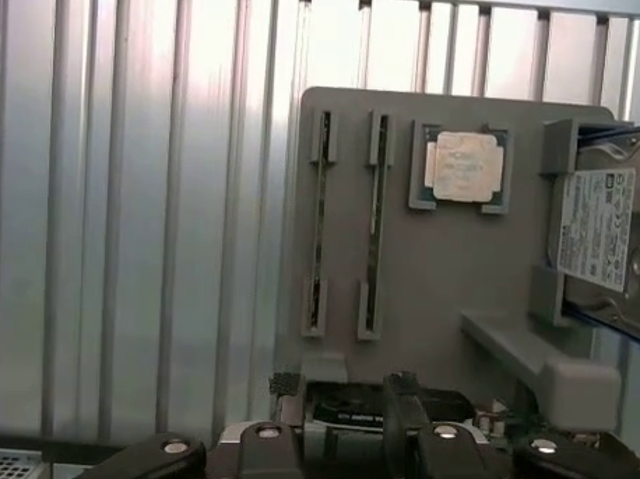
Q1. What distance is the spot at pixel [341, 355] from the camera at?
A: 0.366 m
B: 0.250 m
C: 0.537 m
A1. A

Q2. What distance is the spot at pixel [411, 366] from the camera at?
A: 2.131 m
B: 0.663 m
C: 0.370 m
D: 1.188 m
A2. C

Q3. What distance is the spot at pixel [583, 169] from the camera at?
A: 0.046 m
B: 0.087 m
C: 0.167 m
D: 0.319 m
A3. D

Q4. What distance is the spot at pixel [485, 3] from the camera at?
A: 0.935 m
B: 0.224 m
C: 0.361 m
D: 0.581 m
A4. C

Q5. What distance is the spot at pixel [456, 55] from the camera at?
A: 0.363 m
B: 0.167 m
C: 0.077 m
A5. A

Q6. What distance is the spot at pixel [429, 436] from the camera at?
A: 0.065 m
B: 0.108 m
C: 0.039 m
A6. B

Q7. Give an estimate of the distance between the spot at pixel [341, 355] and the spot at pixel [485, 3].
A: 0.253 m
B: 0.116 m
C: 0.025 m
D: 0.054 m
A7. A

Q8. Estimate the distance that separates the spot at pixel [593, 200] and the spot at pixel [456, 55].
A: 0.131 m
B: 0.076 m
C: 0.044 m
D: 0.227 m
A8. A

